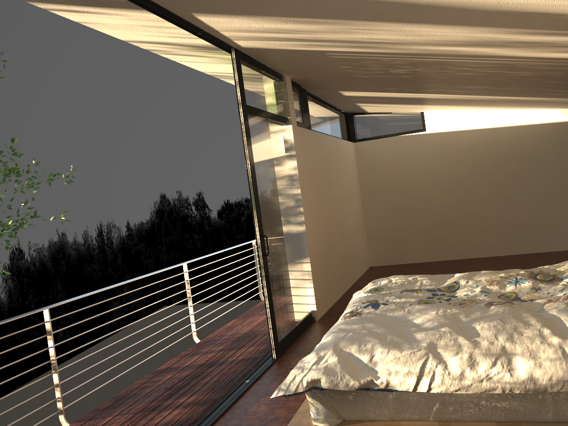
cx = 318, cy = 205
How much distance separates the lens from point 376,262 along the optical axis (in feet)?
25.4

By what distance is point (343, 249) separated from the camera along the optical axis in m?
6.27

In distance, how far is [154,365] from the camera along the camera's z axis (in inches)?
1084

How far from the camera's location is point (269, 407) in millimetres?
3027

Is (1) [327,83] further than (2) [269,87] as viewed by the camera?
Yes

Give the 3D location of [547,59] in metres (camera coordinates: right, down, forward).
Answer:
(1.86, -1.19, 3.98)

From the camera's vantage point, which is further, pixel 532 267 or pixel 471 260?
pixel 471 260

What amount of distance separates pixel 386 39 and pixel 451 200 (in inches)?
169

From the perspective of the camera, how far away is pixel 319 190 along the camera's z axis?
552 cm

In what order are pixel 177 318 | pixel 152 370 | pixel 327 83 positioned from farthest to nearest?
pixel 177 318
pixel 152 370
pixel 327 83

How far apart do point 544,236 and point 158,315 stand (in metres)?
35.7

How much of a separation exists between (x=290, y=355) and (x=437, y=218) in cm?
416

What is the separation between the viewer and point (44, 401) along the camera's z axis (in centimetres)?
2480

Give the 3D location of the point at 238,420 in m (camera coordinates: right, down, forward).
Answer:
(-0.48, 1.27, 2.91)

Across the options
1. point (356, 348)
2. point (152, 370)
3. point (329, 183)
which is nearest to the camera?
point (356, 348)

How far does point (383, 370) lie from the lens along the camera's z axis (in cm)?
207

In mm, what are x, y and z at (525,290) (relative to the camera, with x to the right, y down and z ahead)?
(1144, 468, 2708)

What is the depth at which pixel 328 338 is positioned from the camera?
7.62 ft

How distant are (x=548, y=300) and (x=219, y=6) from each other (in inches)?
94.3

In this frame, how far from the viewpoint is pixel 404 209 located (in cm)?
757

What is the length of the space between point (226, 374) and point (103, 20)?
263 cm

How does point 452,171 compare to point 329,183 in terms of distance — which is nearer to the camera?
point 329,183

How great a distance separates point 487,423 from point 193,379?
2.38m
